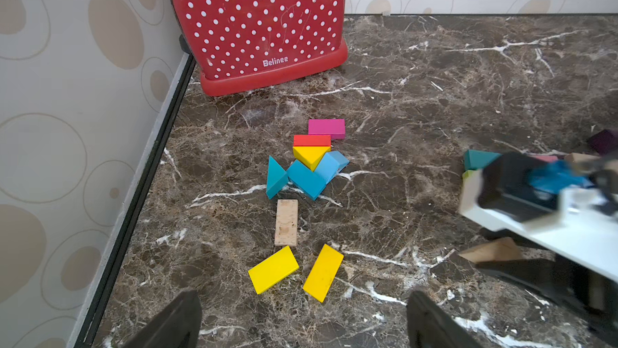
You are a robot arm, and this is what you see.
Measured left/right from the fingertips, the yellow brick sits 34 mm to the left.
